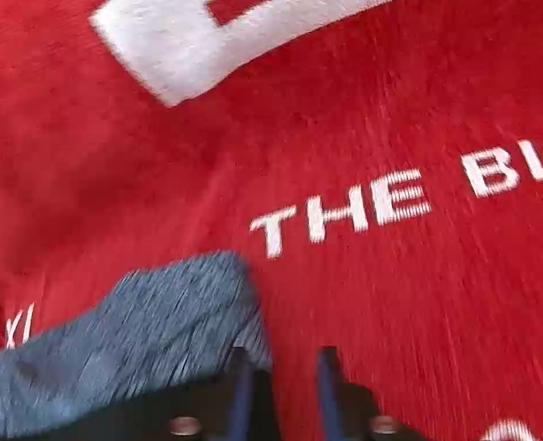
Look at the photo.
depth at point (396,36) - 148 millimeters
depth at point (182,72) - 152 millimeters
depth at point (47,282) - 269 millimeters
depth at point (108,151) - 183 millimeters
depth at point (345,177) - 177 millimeters
